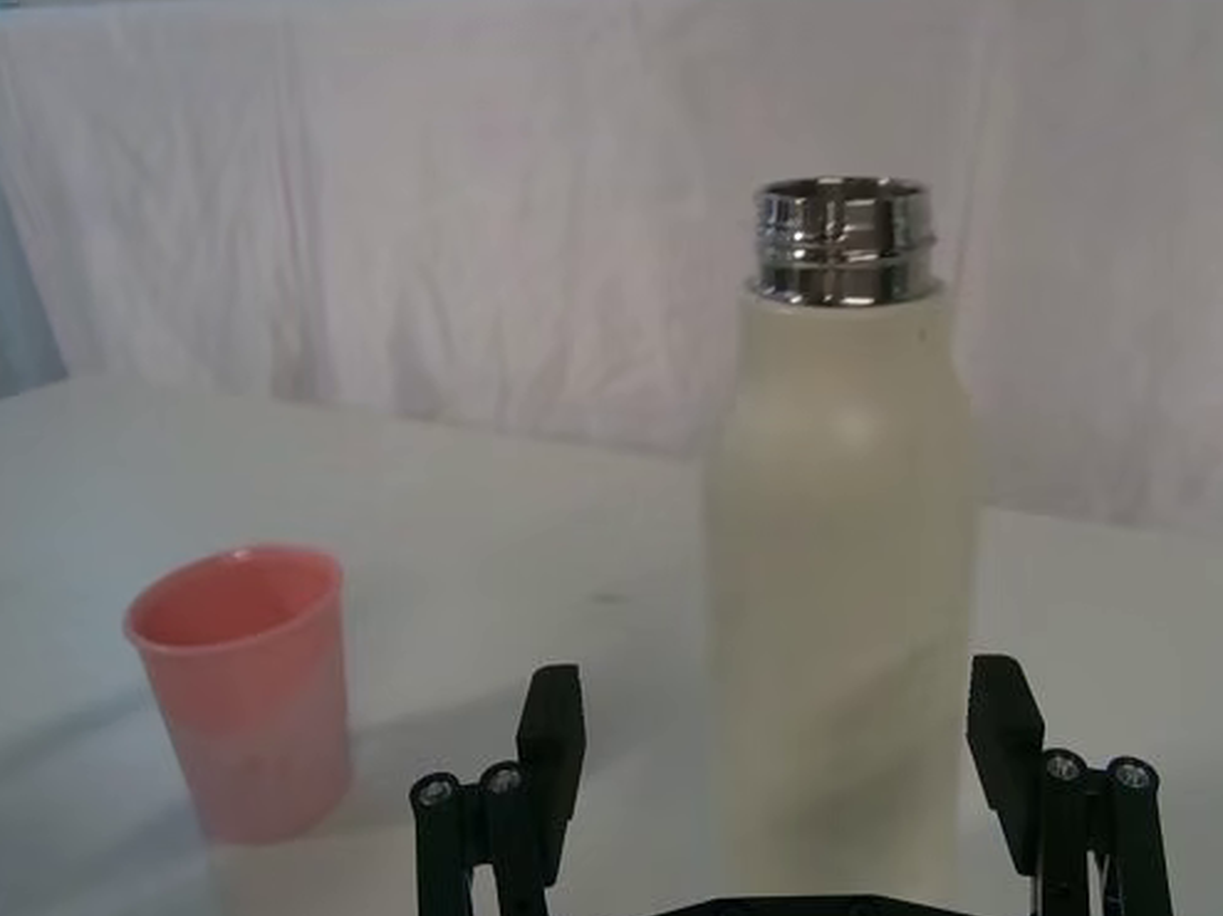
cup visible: yes
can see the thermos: yes
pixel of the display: not in view
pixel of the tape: not in frame
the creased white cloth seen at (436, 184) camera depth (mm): 724
